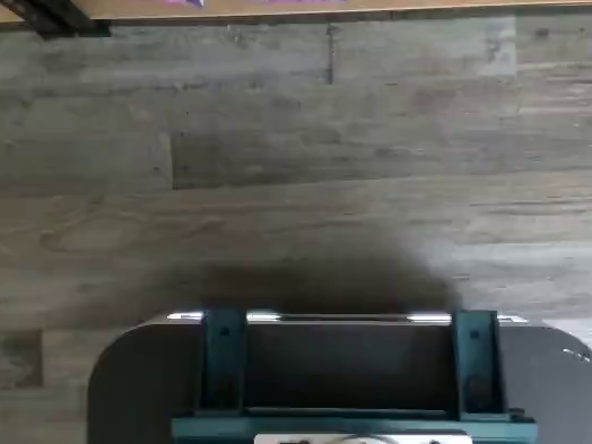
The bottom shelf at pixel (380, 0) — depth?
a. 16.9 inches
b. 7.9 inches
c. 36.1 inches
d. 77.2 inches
c.
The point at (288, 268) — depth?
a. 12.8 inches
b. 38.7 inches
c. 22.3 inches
b.
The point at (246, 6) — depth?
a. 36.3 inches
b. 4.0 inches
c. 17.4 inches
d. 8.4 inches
a.
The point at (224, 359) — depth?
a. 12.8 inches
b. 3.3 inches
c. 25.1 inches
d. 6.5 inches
c.
